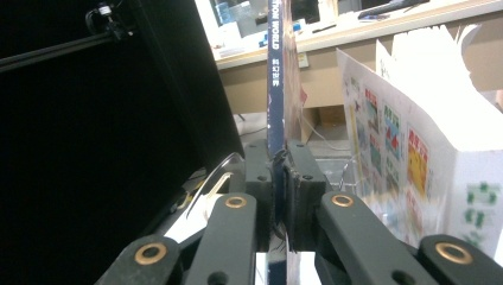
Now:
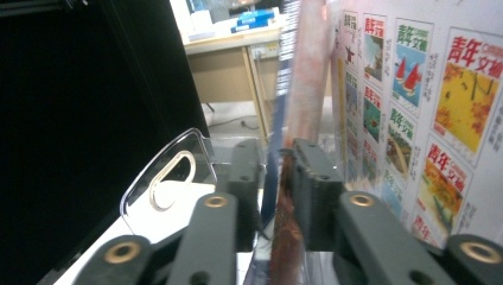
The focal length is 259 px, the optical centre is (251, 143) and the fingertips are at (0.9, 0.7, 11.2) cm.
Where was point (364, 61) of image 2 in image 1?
[367, 115]
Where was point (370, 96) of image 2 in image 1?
[373, 142]
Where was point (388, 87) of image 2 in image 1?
[383, 141]
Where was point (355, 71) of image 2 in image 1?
[362, 119]
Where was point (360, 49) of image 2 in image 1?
[363, 106]
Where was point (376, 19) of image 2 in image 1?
[372, 93]
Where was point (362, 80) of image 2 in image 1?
[367, 128]
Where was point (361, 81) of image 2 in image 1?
[366, 128]
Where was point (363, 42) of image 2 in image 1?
[365, 103]
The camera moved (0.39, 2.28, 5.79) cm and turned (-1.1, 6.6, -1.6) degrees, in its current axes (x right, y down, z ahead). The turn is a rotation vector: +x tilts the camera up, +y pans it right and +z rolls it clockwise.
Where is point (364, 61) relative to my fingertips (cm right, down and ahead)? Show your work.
Match in image 1: (367, 115)
Lens distortion: small
Corrected for the turn = (367, 115) rotated by (1.1, -6.6, 1.6) degrees = (334, 114)
Disparity in y = 114 - 61 = 53 px
Pixels from centre = 114 - 143 = -29 px
Depth = (focal length * move down - pixels from centre * move ahead) / disparity = (259 * 2.28 - (-29) * 5.79) / 53 = (590.52 - (-167.91)) / 53 = 758.43 / 53 = 14.3 cm
Right of the camera = (x - centre x) * depth / focal length = (364 - 251) * 14.3 / 259 = 6.2 cm
Down from the camera = (y - centre y) * depth / focal length = (61 - 143) * 14.3 / 259 = -4.5 cm
Offset = (right, down, depth) - fingertips = (6.2, -4.5, 14.3) - (0.9, 0.7, 11.2) = (5.3, -5.2, 3.1) cm
Would the fingertips close on that exact spot? no
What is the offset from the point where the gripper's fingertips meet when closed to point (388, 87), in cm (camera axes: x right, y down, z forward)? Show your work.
Match in image 1: (383, 141)
Lens distortion: small
Corrected for the turn = (383, 141) rotated by (1.1, -6.6, 1.6) degrees = (347, 139)
Disparity in y = 139 - 87 = 52 px
Pixels from centre = 139 - 143 = -4 px
Depth = (focal length * move down - pixels from centre * move ahead) / disparity = (259 * 2.28 - (-4) * 5.79) / 52 = (590.52 - (-23.16)) / 52 = 613.68 / 52 = 11.8 cm
Right of the camera = (x - centre x) * depth / focal length = (388 - 251) * 11.8 / 259 = 6.2 cm
Down from the camera = (y - centre y) * depth / focal length = (87 - 143) * 11.8 / 259 = -2.6 cm
Offset = (right, down, depth) - fingertips = (6.2, -2.6, 11.8) - (0.9, 0.7, 11.2) = (5.3, -3.3, 0.6) cm
Would the fingertips close on that exact spot? no
